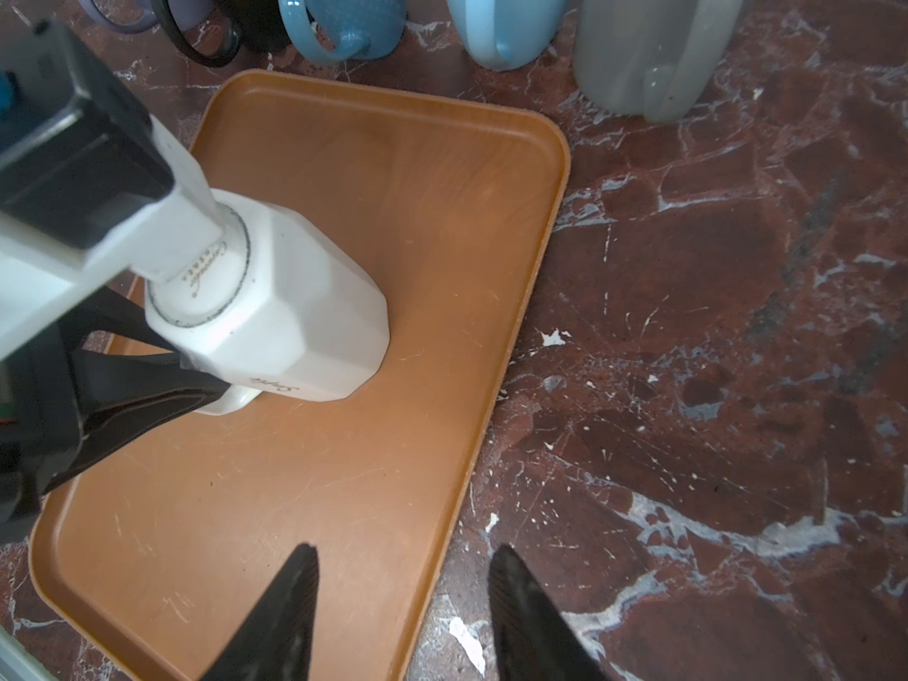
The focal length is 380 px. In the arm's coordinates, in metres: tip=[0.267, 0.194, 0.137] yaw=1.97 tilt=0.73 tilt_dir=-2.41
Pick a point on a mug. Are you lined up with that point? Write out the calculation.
Mug: pixel (291, 318)
Where the gripper would land, going straight down: (456, 493)
Offset right in the image ≈ -0.051 m
Offset up in the image ≈ 0.070 m
Image right, in the arm's axes = (cos(yaw), sin(yaw)) = (cos(1.97), sin(1.97)) = (-0.389, 0.921)
Image up, in the arm's axes = (-sin(yaw), cos(yaw)) = (-0.921, -0.389)
Move = offset right × image right + offset up × image up = -0.051 × (-0.389, 0.921) + 0.070 × (-0.921, -0.389) = (-0.045, -0.074) m
New position = tip + move = (0.267, 0.194) + (-0.045, -0.074) = (0.222, 0.120) m
Distance to move = √((-0.045)² + (-0.074)²) = 0.087 m
Lined up (within 0.02 m)? 0.087 ≥ 0.02, so no
